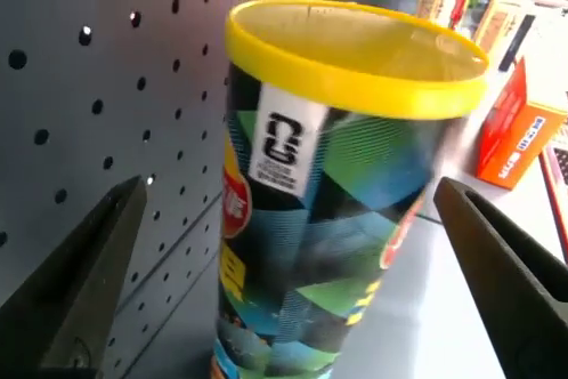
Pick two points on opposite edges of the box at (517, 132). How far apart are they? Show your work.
Real span ≈ 13.0 cm
Opposite edges: (491, 181), (549, 77)
Apparent span = √((549 − 491)² + (181 − 77)²) = 119 px
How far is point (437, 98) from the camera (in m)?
0.079
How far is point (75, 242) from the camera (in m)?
0.090
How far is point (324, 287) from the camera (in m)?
0.120
